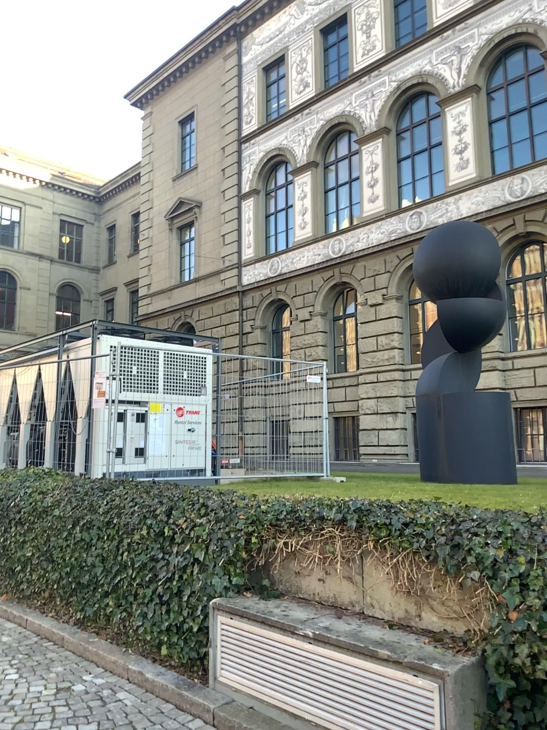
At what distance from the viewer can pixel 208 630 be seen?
387cm

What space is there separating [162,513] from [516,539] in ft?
9.33

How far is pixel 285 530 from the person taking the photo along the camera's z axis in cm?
387

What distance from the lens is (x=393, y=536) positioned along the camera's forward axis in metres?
3.29

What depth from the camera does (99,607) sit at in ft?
16.2

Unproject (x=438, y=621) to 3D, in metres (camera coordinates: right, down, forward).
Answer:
(0.84, 1.33, 3.05)

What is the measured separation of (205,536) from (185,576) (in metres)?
0.29

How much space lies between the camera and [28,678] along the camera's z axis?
13.2ft

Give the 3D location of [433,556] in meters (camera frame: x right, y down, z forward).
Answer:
(0.82, 1.01, 3.08)

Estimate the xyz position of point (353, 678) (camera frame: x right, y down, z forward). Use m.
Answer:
(0.40, 1.58, 2.97)

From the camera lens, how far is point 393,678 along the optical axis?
2816 mm

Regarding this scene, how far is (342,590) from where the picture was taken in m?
3.56

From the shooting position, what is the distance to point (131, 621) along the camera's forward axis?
4559 mm

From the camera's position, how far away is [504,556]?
2764 millimetres
